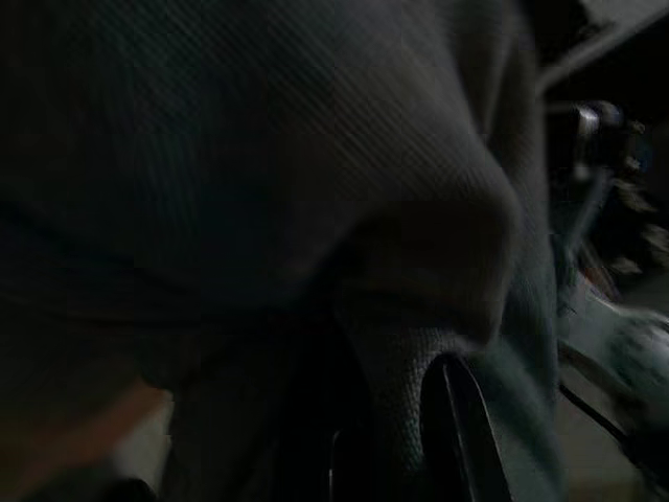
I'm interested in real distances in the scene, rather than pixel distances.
distance from the point at (432, 276) to the point at (434, 342) is roughly 1cm
distance from the point at (531, 459) to the point at (475, 318) is roughly 6cm
distance from the point at (59, 31) to the point at (631, 320) is roughly 31cm
The point at (631, 320) has a depth from the camera of 26cm.
The distance between the lens and the point at (59, 31) is 6cm.
The depth of the point at (475, 318) is 8cm.
